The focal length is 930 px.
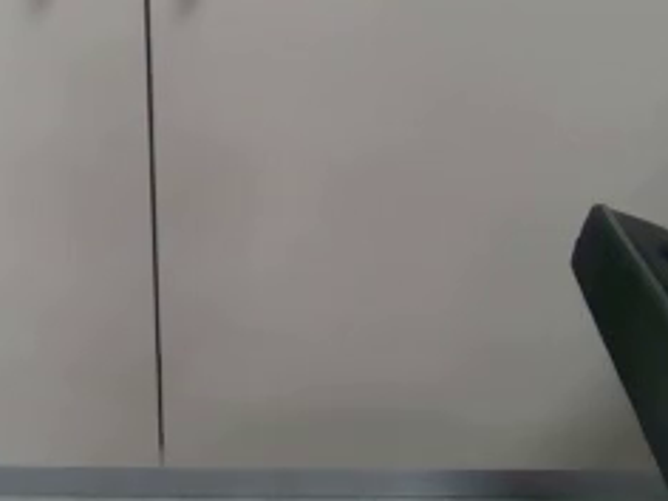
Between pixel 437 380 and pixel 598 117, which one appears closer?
pixel 598 117

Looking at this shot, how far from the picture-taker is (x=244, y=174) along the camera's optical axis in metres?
0.583

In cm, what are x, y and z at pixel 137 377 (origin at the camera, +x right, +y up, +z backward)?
(-15.4, -9.9, -69.5)

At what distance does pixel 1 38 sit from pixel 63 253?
0.535ft

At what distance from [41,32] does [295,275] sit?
245 millimetres

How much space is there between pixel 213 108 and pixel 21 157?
0.405 ft

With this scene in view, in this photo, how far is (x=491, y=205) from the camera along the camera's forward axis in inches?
24.62

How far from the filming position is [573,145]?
0.601 m

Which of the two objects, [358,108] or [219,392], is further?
[219,392]

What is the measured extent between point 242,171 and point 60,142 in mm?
114

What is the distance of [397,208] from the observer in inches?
24.29

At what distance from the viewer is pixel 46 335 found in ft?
2.138

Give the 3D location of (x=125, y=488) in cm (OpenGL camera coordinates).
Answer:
(-20.6, -23.3, -87.2)

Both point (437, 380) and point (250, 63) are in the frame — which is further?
point (437, 380)

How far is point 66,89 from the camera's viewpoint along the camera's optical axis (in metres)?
0.522

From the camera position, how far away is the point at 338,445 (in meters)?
0.782

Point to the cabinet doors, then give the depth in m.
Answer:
(171, 134), 0.554 m

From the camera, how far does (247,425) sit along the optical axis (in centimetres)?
75.3
